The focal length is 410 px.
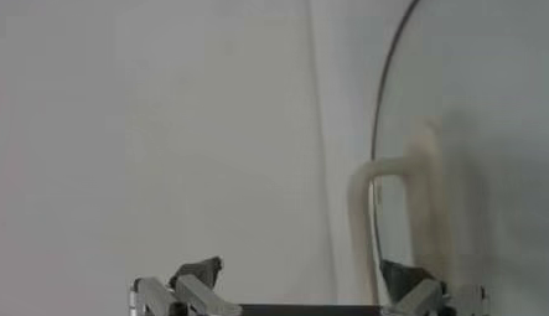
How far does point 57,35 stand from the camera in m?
0.50

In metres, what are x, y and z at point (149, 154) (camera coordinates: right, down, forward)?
(-0.157, -0.004, 0.515)

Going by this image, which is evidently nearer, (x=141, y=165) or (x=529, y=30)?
(x=529, y=30)

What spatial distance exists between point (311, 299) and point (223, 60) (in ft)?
1.08

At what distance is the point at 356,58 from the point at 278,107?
16.8 centimetres

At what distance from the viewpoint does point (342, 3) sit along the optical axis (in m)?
0.40

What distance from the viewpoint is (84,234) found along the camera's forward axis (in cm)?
51.1

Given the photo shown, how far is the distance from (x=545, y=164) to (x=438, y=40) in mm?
103

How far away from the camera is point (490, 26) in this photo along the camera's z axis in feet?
0.65

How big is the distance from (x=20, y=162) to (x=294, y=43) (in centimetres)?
37.0

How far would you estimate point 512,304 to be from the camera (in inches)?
7.93

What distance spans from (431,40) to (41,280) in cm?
51.7

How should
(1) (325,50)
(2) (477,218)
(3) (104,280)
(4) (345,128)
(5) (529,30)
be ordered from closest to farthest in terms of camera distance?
1. (5) (529,30)
2. (2) (477,218)
3. (4) (345,128)
4. (1) (325,50)
5. (3) (104,280)

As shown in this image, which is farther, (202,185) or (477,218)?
(202,185)

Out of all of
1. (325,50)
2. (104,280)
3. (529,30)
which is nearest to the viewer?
(529,30)

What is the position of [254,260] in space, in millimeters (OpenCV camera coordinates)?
(-25, 133, 526)

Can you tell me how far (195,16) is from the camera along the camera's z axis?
0.52 meters

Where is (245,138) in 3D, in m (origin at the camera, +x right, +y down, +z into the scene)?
(-0.036, -0.025, 0.525)

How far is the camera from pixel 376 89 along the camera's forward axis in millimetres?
342

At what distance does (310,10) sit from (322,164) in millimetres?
195

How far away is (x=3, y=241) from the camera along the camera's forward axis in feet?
1.65

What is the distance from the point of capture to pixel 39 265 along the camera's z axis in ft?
1.66

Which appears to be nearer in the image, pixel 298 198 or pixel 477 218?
pixel 477 218
